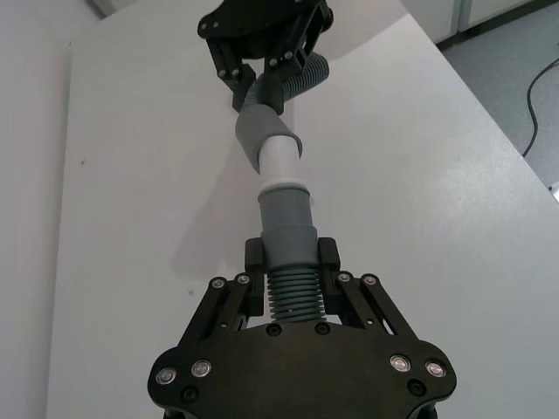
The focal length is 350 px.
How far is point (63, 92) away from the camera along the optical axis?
601 mm

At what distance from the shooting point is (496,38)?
1.342m

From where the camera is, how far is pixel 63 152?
0.523 metres

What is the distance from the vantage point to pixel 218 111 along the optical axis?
469mm

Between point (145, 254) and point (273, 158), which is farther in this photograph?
point (145, 254)

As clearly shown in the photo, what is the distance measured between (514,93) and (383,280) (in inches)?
49.42

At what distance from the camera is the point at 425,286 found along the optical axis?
0.287 meters

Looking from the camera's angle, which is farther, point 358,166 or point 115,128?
point 115,128

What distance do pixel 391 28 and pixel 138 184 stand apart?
38.8 centimetres

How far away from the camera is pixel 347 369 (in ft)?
0.352

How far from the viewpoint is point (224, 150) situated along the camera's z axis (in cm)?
42.9

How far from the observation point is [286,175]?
0.181 metres

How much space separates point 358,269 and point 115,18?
728 mm

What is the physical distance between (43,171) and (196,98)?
9.61 inches

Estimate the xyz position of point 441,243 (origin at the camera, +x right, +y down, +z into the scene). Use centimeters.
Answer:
(14.4, 2.9, 30.3)

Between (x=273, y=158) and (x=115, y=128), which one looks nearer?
(x=273, y=158)

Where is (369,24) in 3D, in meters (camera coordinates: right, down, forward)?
(0.124, -0.253, 0.464)

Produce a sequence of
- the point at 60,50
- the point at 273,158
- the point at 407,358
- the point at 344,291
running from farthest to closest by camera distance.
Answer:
the point at 60,50 → the point at 273,158 → the point at 344,291 → the point at 407,358

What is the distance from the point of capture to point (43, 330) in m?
0.348

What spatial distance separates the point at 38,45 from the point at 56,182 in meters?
0.280

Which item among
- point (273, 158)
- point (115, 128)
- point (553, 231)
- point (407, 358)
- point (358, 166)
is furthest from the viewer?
point (115, 128)

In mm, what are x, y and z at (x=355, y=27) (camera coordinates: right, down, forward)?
(106, -252, 469)

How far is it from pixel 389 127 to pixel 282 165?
9.43 inches
